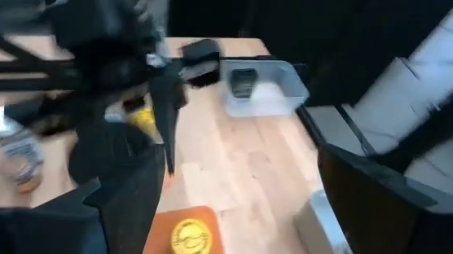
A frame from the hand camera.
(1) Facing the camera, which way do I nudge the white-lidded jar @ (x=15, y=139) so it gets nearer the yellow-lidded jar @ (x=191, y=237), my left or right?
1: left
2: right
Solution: 1
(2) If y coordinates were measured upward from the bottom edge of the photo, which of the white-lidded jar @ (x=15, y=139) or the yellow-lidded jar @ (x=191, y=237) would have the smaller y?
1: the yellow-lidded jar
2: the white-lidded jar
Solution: 1
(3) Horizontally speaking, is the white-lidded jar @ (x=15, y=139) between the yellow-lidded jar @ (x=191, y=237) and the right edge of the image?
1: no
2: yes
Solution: 1
